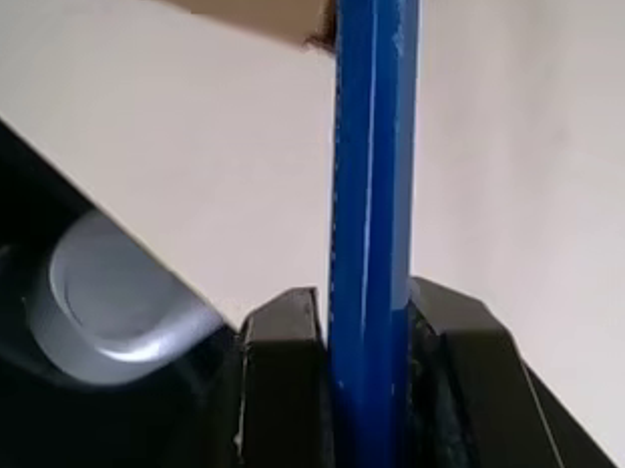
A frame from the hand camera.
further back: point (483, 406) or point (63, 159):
point (63, 159)
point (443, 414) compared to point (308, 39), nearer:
point (443, 414)
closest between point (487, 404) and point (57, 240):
point (487, 404)
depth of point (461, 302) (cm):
8.2
